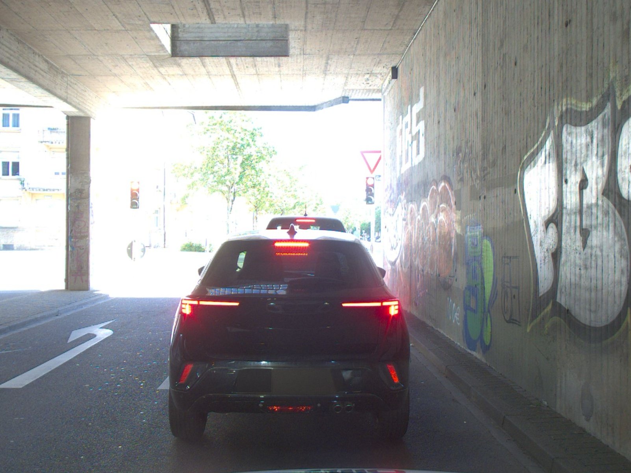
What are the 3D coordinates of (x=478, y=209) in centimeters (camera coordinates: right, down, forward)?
(197, -31, 766)

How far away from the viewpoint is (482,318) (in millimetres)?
7441

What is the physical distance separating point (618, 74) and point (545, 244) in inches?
66.9

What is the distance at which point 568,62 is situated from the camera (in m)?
5.19

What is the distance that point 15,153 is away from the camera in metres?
47.3

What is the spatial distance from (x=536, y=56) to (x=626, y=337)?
2.75 meters

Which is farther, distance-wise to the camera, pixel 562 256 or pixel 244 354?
pixel 562 256

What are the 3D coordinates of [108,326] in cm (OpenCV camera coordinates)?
(-331, 138, 1022)

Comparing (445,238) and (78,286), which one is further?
(78,286)

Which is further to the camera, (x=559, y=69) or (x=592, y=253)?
(x=559, y=69)

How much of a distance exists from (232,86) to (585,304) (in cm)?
1160

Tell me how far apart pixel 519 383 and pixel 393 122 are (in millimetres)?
9090

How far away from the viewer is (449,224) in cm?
920

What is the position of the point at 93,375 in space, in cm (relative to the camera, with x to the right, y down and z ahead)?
(-237, 142, 683)

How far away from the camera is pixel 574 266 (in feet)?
16.7

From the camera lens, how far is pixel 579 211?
4956 millimetres

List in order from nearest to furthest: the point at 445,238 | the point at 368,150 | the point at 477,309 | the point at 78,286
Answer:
the point at 477,309, the point at 445,238, the point at 78,286, the point at 368,150

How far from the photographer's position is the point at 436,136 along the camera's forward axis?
9971 millimetres

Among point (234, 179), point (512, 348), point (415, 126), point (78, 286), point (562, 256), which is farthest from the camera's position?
point (234, 179)

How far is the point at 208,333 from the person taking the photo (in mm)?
4281

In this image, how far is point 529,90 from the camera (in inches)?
239

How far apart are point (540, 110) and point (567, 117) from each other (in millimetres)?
626

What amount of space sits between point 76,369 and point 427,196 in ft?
19.9
